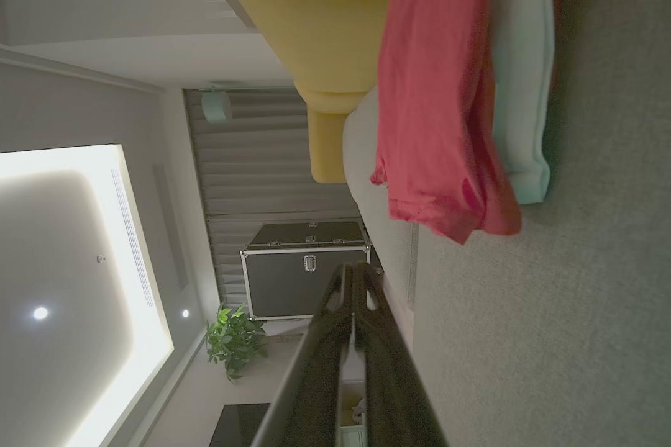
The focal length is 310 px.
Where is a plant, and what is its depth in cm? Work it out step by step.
Pixel: (232, 338)
Edge pixels: (214, 322), (253, 358)
Apparent size = √((253 - 214)² + (358 - 322)²) = 53 px
True size ≈ 60.3 cm
Depth = focal length × true size / apparent size = 310 × 60.3 / 53 = 352.7 cm
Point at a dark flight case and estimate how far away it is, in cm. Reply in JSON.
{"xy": [307, 266], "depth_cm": 282.5}
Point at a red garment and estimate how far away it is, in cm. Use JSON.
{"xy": [438, 125], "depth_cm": 16.2}
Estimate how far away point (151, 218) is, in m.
3.078
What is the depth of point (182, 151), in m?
3.434
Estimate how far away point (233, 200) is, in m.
3.727
